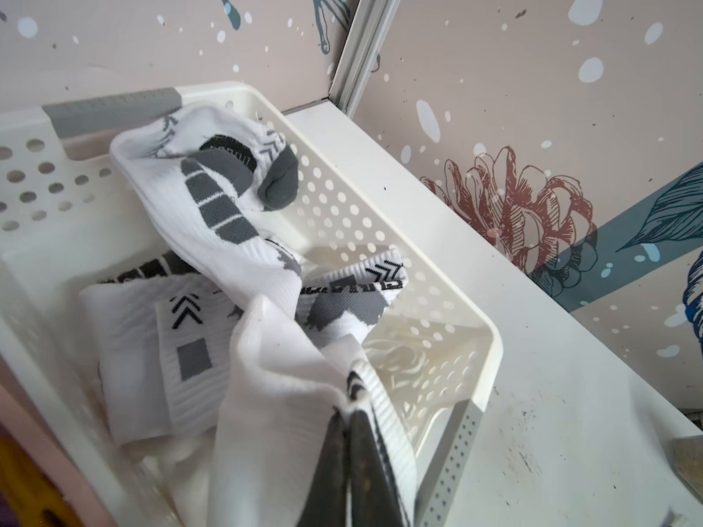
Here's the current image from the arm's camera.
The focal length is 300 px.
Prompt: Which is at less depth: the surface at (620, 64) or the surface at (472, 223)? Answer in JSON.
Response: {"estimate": "surface at (620, 64)"}

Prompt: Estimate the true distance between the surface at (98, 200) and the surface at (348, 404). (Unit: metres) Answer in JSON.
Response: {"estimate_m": 0.240}

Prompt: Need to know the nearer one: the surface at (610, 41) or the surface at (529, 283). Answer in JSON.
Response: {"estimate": "surface at (610, 41)"}

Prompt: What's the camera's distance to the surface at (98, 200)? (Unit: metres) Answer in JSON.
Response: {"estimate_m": 0.215}

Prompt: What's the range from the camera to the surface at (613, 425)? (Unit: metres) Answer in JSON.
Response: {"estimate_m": 0.336}

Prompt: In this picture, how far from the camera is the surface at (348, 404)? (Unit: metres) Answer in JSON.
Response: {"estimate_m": 0.091}

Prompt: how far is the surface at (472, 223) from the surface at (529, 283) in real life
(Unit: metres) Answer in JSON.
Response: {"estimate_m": 0.138}

